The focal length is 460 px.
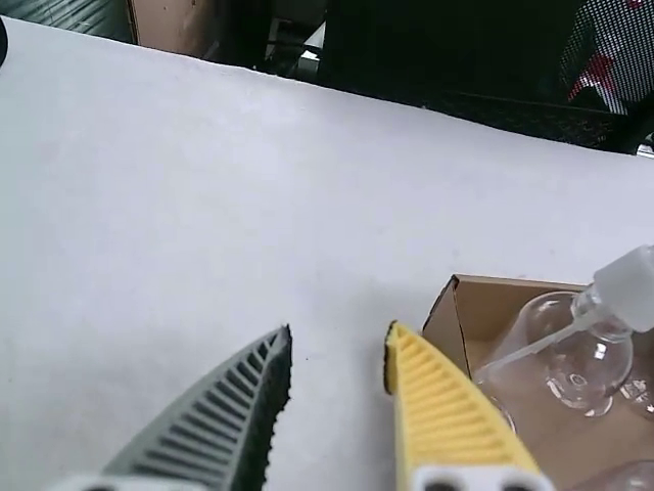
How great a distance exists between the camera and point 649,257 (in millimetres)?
137

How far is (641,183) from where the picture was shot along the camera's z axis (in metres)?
0.38

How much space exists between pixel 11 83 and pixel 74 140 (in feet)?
0.28

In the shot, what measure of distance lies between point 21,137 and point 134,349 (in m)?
0.18

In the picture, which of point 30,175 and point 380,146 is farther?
point 380,146

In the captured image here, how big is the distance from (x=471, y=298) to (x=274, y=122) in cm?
20.7

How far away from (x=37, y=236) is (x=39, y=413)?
0.337 feet

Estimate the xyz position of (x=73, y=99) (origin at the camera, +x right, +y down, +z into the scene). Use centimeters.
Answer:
(-18.3, -10.6, 33.4)

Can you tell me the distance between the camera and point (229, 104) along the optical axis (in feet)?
1.18

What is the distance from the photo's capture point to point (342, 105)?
0.38 meters

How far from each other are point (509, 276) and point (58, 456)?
25.5 centimetres

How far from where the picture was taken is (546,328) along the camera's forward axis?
0.17m

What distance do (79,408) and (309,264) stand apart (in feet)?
0.44

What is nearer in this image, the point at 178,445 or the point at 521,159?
the point at 178,445

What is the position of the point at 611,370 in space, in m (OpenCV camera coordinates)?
(0.098, 0.043, 0.159)

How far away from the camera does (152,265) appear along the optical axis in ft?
0.84

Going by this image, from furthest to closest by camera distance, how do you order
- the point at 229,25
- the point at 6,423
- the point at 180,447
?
1. the point at 229,25
2. the point at 6,423
3. the point at 180,447

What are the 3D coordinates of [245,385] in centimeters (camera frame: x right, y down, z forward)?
(-1.8, 3.0, 10.1)

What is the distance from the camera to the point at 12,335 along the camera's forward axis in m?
0.22

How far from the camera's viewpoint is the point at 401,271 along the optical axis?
0.916 ft

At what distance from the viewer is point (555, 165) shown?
37.4cm

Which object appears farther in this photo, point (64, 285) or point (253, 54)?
point (253, 54)

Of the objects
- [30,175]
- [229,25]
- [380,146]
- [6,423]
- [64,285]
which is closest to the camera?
[6,423]
